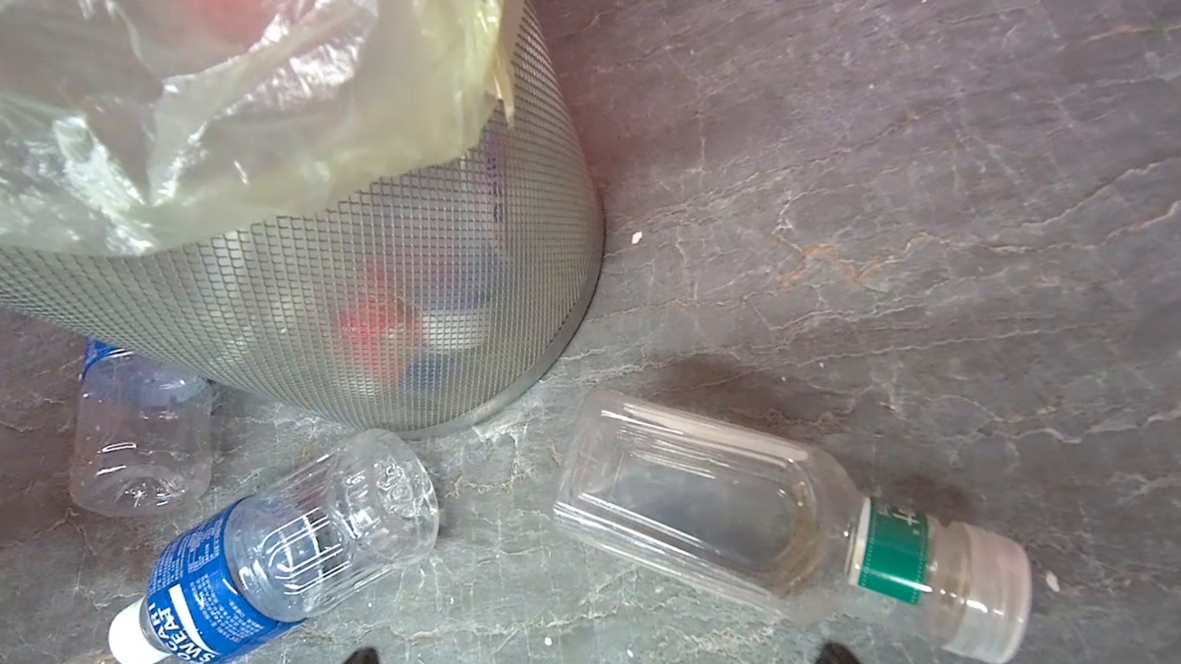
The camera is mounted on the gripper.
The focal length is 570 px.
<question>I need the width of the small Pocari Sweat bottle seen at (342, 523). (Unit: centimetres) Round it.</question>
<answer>6 centimetres</answer>
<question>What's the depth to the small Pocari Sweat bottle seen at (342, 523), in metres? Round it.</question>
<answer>0.25 metres</answer>
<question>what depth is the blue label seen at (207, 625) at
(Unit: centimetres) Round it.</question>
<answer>25 centimetres</answer>
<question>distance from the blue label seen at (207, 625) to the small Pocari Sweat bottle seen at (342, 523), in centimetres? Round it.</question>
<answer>8 centimetres</answer>
